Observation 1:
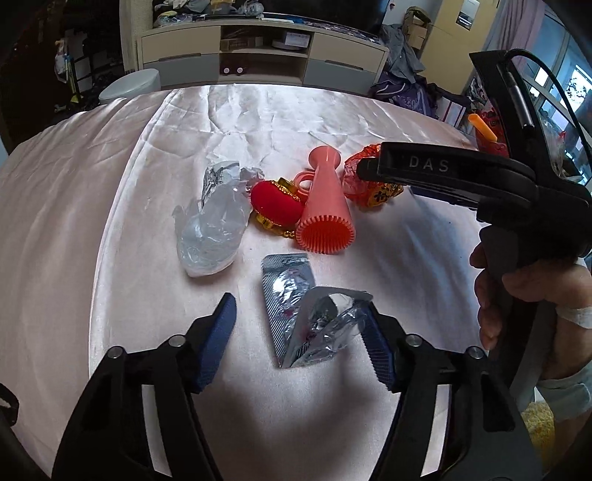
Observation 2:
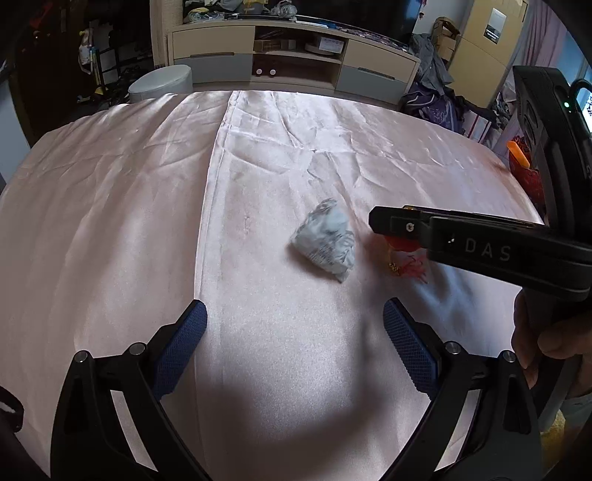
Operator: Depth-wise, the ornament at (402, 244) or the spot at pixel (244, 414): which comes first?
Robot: spot at pixel (244, 414)
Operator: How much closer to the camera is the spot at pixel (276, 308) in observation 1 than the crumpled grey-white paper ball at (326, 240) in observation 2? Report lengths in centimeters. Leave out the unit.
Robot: 2.6
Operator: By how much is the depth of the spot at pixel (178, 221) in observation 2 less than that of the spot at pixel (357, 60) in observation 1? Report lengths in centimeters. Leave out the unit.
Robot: 87.5
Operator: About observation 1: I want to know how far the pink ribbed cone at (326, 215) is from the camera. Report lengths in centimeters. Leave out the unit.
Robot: 12.8
